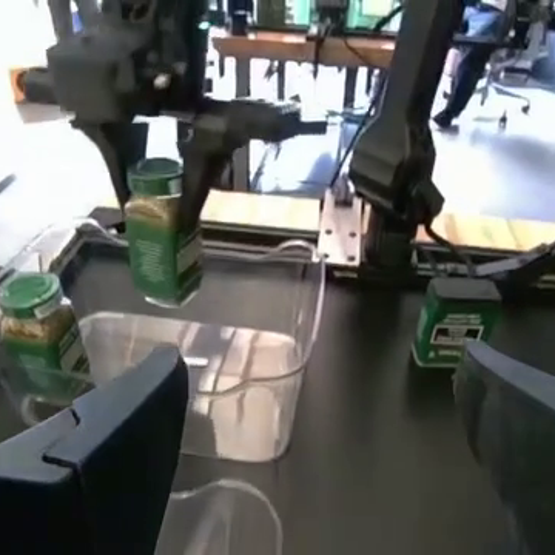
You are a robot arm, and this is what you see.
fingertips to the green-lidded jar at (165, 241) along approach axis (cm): 23.7
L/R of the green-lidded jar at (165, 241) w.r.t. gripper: left
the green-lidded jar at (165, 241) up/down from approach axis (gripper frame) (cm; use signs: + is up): -3.5
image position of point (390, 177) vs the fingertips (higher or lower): higher
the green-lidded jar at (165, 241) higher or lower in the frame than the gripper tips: higher
